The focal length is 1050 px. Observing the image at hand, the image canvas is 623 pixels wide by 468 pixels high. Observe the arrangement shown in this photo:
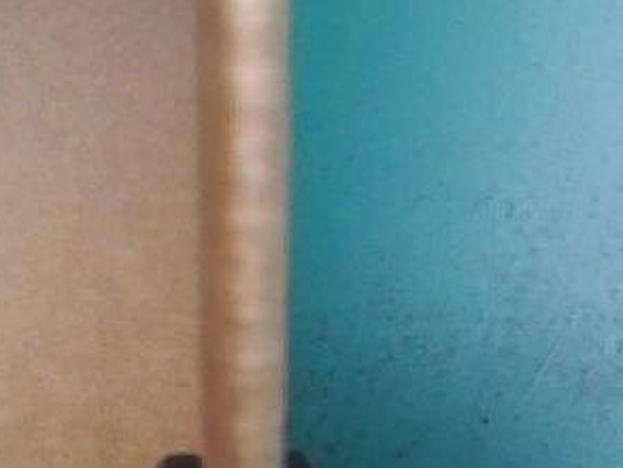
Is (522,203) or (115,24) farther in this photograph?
(522,203)

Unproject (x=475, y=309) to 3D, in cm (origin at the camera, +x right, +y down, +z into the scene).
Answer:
(5.4, 2.5, 35.3)

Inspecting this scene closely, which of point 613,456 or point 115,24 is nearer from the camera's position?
point 115,24

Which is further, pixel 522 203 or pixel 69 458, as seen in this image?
pixel 522 203

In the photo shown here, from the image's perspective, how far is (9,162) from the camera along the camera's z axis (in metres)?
0.173

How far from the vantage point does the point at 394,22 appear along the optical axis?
0.394 metres

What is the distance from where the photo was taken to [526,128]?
36.7 cm

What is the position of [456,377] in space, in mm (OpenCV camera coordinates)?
(47, 47, 349)

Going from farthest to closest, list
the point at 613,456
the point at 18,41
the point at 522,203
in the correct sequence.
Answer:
1. the point at 522,203
2. the point at 613,456
3. the point at 18,41

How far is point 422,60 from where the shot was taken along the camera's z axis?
38.6 centimetres

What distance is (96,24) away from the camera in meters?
0.172

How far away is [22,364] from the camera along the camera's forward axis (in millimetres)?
175

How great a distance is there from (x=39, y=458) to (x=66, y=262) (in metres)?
0.034

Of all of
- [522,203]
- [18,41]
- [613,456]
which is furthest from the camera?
[522,203]

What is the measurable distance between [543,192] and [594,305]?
0.042 metres

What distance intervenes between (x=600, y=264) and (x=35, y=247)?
0.221m

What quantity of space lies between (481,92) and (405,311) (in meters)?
0.082

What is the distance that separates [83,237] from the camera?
0.570ft

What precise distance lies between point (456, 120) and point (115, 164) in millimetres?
221

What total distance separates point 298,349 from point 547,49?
0.134 m

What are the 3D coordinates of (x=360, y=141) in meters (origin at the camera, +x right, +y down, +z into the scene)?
(0.018, -0.034, 0.384)

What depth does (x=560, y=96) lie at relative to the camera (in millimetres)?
366

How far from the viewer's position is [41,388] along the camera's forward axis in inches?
6.90
